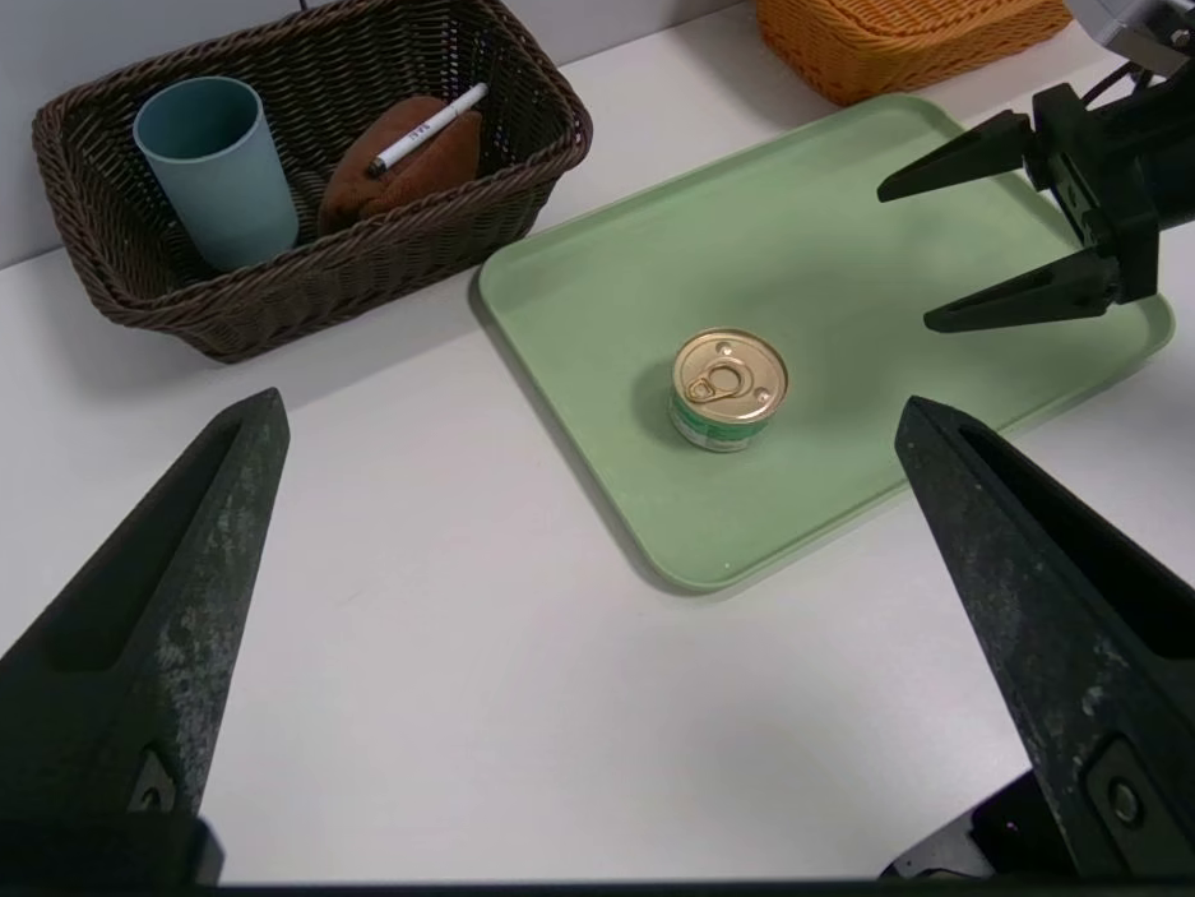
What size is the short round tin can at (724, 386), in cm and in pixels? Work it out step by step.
Real size ~ 7.2 cm
Edge pixels: (689, 441), (756, 337)
Size in pixels = sqrt((756 - 689)**2 + (441 - 337)**2) = 124 px
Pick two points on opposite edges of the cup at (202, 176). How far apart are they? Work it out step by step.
Real size ~ 6.6 cm
Edge pixels: (163, 189), (276, 154)
Size in pixels = sqrt((276 - 163)**2 + (189 - 154)**2) = 118 px
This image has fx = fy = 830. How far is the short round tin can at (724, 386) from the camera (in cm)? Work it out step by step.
Distance from the camera = focal length * real size / size in pixels = 830 * 7.2 / 124 = 48.2 cm
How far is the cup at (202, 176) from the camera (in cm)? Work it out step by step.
Distance from the camera = focal length * real size / size in pixels = 830 * 6.6 / 118 = 46.4 cm
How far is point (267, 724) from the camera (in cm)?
41.2
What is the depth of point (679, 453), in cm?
48.0
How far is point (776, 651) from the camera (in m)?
0.423
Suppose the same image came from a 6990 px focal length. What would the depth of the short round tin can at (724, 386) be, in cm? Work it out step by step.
Distance from the camera = focal length * real size / size in pixels = 6990 * 7.2 / 124 = 405.9 cm
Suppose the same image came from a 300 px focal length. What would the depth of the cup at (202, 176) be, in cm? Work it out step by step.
Distance from the camera = focal length * real size / size in pixels = 300 * 6.6 / 118 = 16.8 cm
